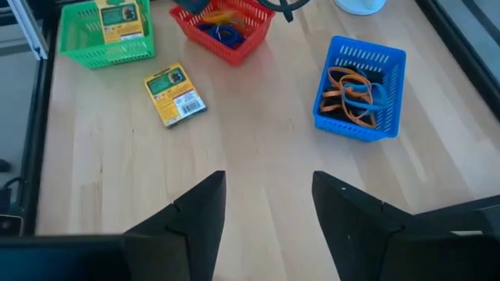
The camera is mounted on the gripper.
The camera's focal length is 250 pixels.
Measure the gap from the fingertips to the blue tray at (x=361, y=87).
About 32.3cm

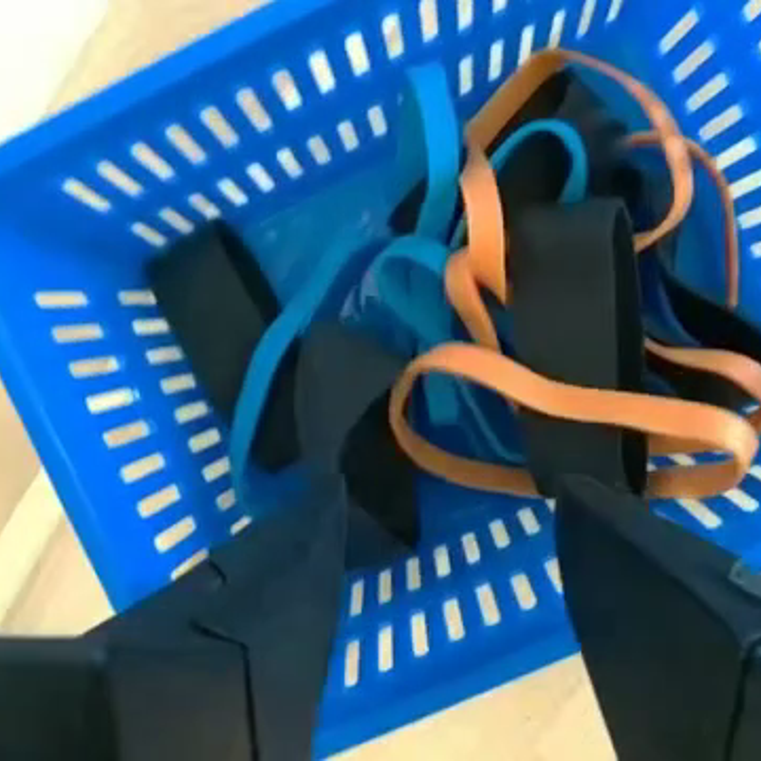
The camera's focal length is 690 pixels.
Measure the gap from the fingertips to the blue tray at (x=83, y=337).
About 7.6cm

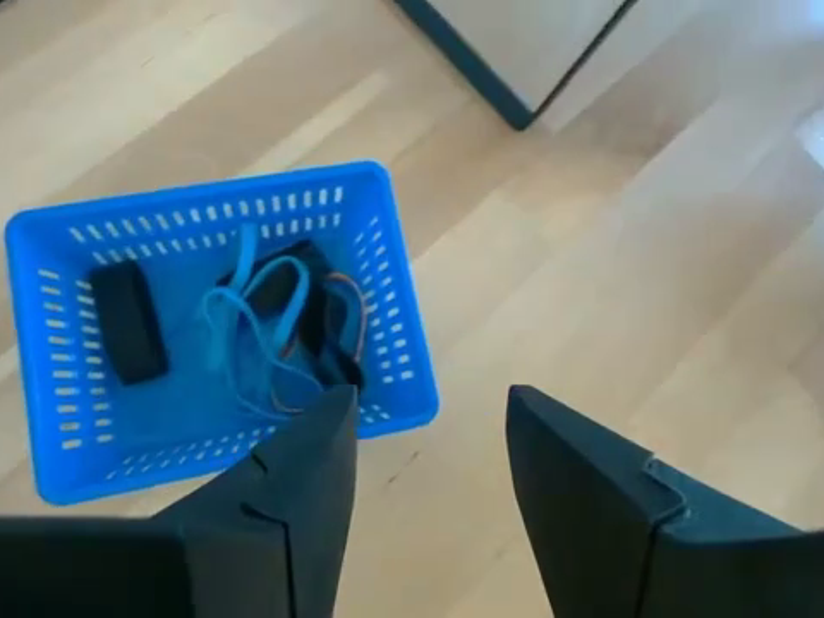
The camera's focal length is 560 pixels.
Measure the gap from the fingertips to the blue tray at (x=220, y=327).
About 16.3cm

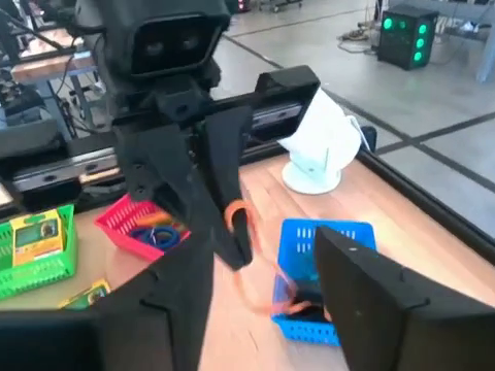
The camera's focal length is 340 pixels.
Measure the gap from the fingertips to the small blue plastic tray at (x=297, y=246).
About 36.8cm

